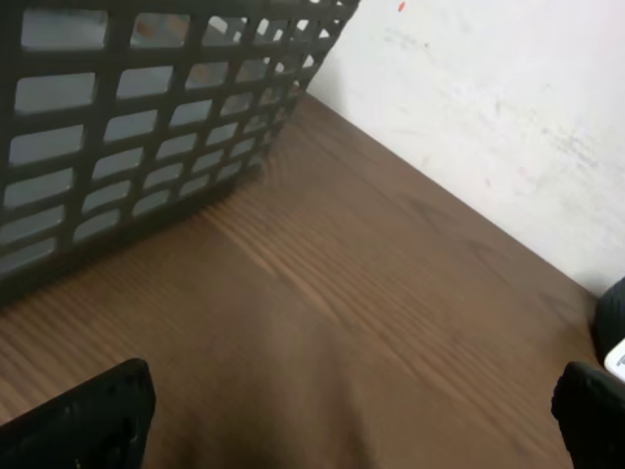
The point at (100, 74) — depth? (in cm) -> 15.3 cm.
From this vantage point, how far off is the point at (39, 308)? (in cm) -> 24.0 cm.
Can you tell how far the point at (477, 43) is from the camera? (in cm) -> 50.7 cm.
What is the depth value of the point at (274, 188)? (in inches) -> 16.2 in.
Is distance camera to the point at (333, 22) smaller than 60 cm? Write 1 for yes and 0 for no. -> 1
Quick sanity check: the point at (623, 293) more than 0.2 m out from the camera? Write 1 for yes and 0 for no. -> 1
